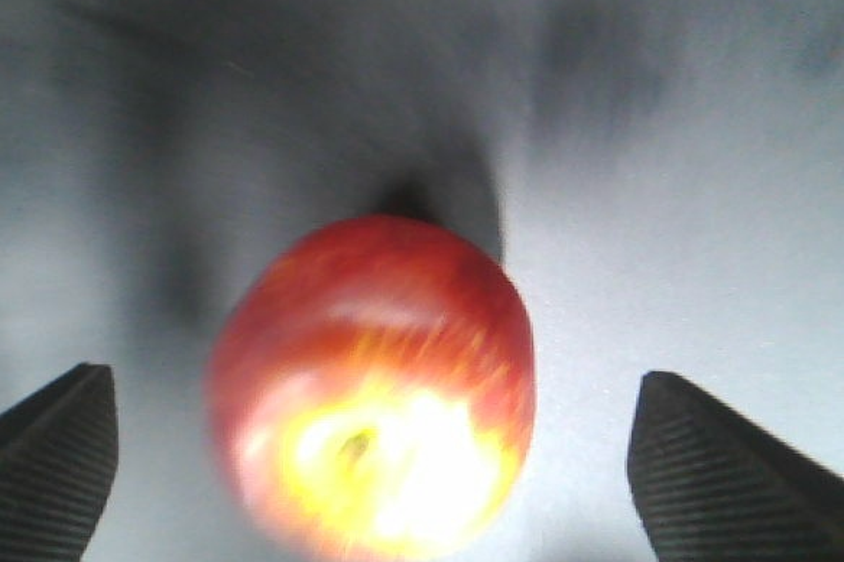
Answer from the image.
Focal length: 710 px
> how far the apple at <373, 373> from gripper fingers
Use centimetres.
About 2.6 centimetres.
